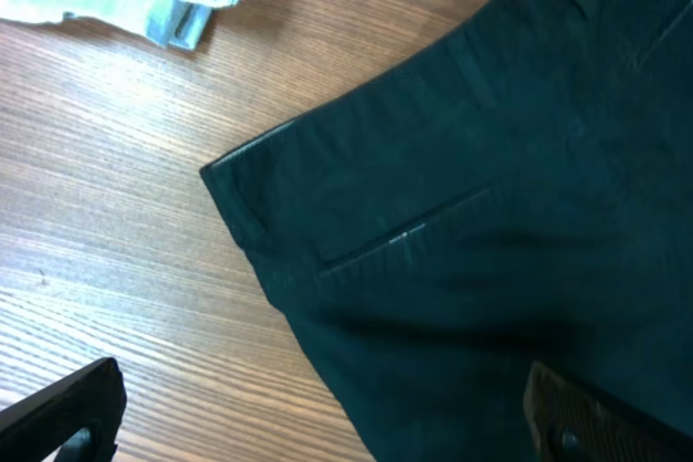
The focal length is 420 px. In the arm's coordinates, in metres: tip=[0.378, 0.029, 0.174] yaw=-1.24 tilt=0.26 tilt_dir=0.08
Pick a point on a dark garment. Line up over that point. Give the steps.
Dark garment: at (483, 216)
Going straight down, the gripper lands at: (307, 227)
Offset right in the picture ≈ 0.119 m
Offset up in the picture ≈ 0.008 m
Picture right, in the arm's axes = (cos(yaw), sin(yaw)) = (cos(-1.24), sin(-1.24)) = (0.325, -0.946)
Picture up, in the arm's axes = (-sin(yaw), cos(yaw)) = (0.946, 0.325)
Move = offset right × picture right + offset up × picture up = 0.119 × (0.325, -0.946) + 0.008 × (0.946, 0.325) = (0.046, -0.110) m
Target = tip + move = (0.378, 0.029) + (0.046, -0.110) = (0.424, -0.081) m
Length of the move = √(0.046² + (-0.110)²) = 0.119 m
Lined up before the move (within 0.02 m)? 0.119 ≥ 0.02, so no
